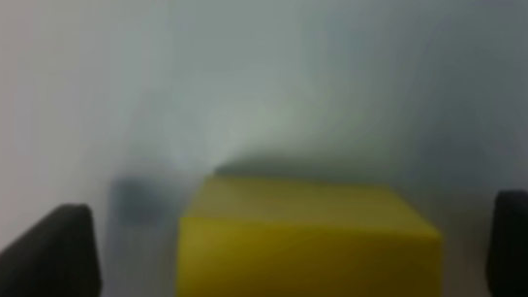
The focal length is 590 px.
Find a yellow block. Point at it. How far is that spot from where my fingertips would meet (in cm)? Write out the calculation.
Where the fingertips would meet: pixel (279, 225), depth ~ 12.0 cm
Yellow block: pixel (268, 245), depth ~ 9.3 cm
Forward = object depth - fingertip depth = 9.3 - 12.0 = -2.7 cm
Right of the fingertips ~ -0.2 cm
Down from the fingertips ~ -0.4 cm
Straight-line distance = sqrt(forward**2 + right**2 + down**2) = sqrt((-2.7)**2 + (-0.2)**2 + (-0.4)**2) = 2.7 cm
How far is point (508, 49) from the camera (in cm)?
12.4
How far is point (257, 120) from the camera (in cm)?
13.1
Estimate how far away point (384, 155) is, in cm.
12.7
